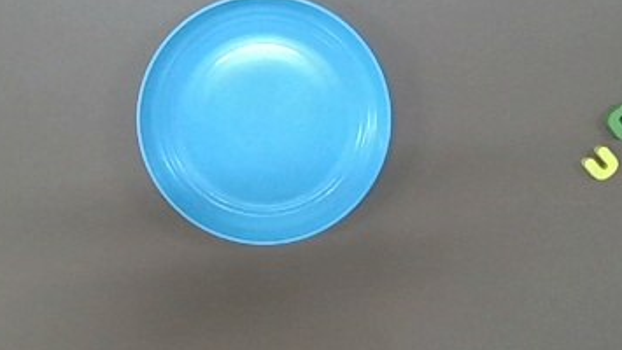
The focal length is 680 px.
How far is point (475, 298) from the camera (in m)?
0.578
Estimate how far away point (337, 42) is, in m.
0.527
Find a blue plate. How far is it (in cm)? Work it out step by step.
Pixel: (261, 118)
Opposite edges: (137, 119), (391, 119)
Apparent size = 391 - 137 = 254 px
Actual size ≈ 19.7 cm
Distance from the camera = focal length * actual size / apparent size = 680 * 19.7 / 254 = 52.7 cm
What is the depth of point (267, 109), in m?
0.544
